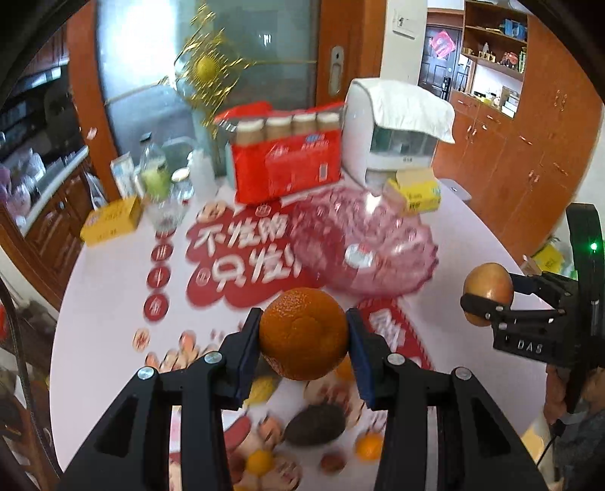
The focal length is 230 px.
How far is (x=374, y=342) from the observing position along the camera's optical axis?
3.32 inches

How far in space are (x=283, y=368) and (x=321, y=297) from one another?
36 mm

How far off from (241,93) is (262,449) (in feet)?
2.39

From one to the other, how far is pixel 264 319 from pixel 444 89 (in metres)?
3.08

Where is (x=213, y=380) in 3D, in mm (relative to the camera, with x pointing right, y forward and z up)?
(-29, 65, -41)

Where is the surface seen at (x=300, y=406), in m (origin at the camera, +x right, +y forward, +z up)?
(-0.001, 0.257, -0.196)

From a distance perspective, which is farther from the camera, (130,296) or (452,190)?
(452,190)

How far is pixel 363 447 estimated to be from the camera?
0.20 m

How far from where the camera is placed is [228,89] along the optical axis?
1.518 ft

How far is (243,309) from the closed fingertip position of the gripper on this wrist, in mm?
244

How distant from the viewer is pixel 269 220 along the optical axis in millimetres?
494

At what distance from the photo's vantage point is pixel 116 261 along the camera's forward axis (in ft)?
1.32

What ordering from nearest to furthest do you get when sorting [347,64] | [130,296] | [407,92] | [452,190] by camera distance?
1. [130,296]
2. [407,92]
3. [347,64]
4. [452,190]

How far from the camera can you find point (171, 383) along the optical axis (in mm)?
63

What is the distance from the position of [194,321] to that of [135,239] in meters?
0.28

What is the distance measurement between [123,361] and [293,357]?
1.190 ft

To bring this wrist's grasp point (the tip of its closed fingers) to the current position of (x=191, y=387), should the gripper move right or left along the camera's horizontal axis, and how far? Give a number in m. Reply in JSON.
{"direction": "left", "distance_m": 0.033}

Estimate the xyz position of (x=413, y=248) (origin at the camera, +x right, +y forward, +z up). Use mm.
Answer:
(208, 396, 15)

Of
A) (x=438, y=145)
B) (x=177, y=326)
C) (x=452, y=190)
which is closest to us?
(x=177, y=326)

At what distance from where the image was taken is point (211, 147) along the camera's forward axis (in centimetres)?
57.6

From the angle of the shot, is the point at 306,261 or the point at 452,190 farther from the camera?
the point at 452,190

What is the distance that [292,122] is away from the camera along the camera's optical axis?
451mm

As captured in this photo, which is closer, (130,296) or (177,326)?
(177,326)

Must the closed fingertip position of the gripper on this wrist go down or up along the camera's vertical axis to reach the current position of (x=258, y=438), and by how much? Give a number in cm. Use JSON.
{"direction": "down", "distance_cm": 19.7}

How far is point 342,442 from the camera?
8.81 inches

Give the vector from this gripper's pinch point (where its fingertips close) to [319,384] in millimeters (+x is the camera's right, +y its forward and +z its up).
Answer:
(25, 148, -138)

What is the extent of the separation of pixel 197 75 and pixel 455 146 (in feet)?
6.90
